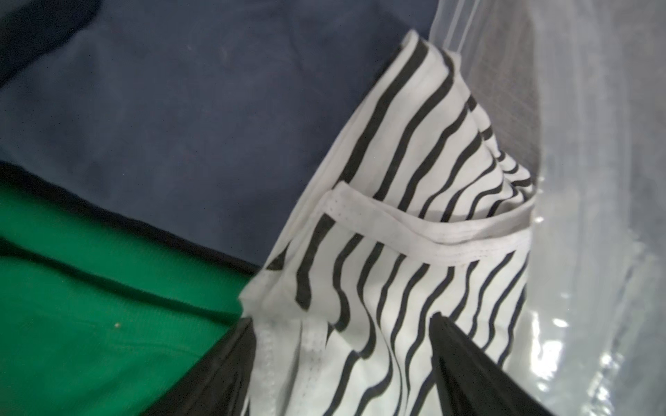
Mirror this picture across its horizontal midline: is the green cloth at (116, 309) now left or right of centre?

Left

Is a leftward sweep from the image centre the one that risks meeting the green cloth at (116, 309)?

Yes

